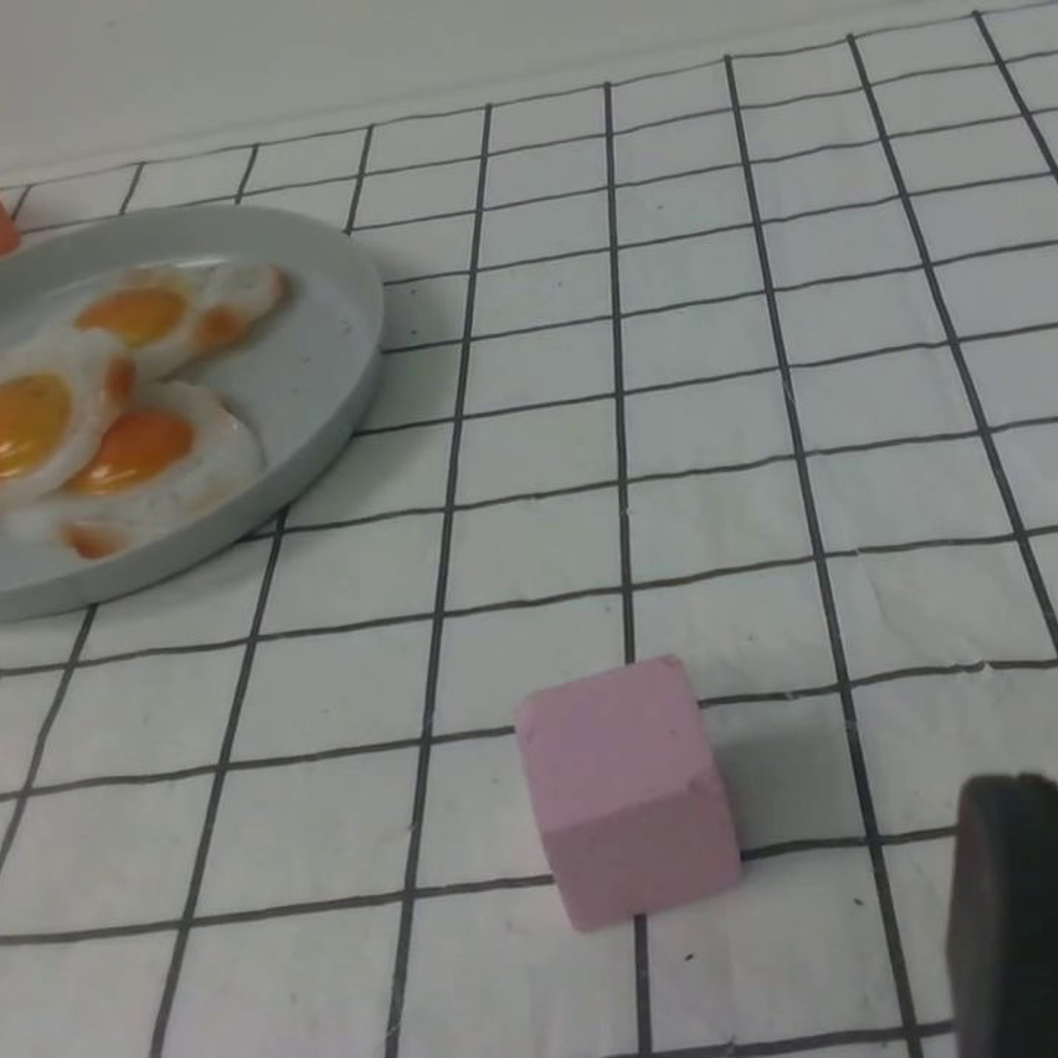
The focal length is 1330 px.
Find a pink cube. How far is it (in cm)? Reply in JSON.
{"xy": [631, 805], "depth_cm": 24.0}
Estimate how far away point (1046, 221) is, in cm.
40.8
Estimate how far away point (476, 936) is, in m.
0.266
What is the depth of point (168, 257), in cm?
46.8
